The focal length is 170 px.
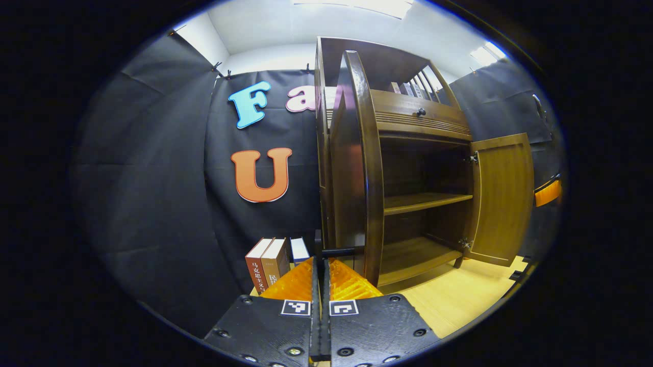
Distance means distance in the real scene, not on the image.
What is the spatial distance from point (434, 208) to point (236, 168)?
1008 millimetres

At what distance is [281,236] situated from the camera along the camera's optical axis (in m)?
0.774

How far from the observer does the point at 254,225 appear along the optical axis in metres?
0.748

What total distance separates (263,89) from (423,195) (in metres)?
1.029

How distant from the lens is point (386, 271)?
1.558ft

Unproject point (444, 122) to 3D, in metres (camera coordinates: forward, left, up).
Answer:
(0.383, -0.387, 0.232)

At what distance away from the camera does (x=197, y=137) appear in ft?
1.877

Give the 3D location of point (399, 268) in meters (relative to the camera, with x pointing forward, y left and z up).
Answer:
(0.483, -0.277, -0.347)

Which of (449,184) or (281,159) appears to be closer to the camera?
(449,184)

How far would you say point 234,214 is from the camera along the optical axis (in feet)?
2.367

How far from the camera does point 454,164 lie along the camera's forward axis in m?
0.505

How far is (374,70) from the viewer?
606 millimetres

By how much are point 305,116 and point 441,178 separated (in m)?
0.769

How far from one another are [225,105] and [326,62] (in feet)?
1.997

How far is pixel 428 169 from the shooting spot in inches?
27.50

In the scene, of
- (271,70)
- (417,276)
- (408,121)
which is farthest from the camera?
(271,70)

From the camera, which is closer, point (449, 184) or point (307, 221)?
point (449, 184)

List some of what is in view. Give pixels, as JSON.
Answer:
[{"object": "thin black door handle", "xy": [339, 252]}]
